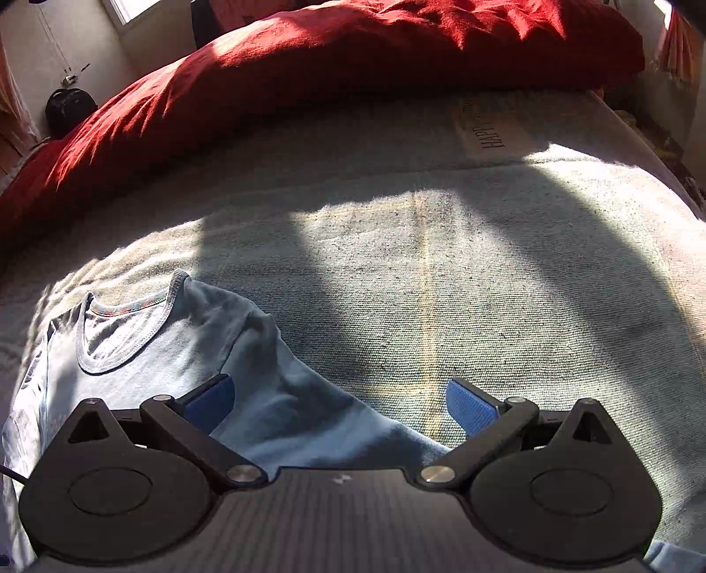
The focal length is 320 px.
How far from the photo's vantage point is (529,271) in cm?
18.6

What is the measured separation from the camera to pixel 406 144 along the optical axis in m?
0.297

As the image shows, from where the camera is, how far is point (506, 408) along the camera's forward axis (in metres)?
0.086

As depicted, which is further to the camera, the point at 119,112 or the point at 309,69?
the point at 119,112

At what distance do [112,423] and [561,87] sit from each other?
547mm

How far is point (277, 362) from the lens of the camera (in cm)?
19.8

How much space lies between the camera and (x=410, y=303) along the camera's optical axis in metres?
0.198

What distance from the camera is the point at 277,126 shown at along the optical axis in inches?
15.46

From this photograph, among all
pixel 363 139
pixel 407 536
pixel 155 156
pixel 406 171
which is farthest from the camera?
pixel 155 156

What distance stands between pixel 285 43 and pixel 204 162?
200 mm

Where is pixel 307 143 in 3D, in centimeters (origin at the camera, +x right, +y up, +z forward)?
(-3.8, 18.2, 34.3)

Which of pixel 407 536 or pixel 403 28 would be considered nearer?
pixel 407 536

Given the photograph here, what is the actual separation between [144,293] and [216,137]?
264mm

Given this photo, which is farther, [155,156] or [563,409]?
[155,156]

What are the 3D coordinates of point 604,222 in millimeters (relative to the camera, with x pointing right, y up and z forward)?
(201, 62, 186)

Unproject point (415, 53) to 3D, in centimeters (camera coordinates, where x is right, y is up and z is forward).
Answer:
(8.8, 29.4, 29.8)

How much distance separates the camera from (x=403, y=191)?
257 millimetres

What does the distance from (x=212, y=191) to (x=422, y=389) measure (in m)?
0.316

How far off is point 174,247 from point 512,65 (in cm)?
45.2

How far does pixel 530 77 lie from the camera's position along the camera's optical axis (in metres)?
0.296

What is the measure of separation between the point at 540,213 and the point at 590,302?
0.082 metres

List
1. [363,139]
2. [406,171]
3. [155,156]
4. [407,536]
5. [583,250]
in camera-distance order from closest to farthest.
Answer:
[407,536], [583,250], [406,171], [363,139], [155,156]

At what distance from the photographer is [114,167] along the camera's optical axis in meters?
0.431
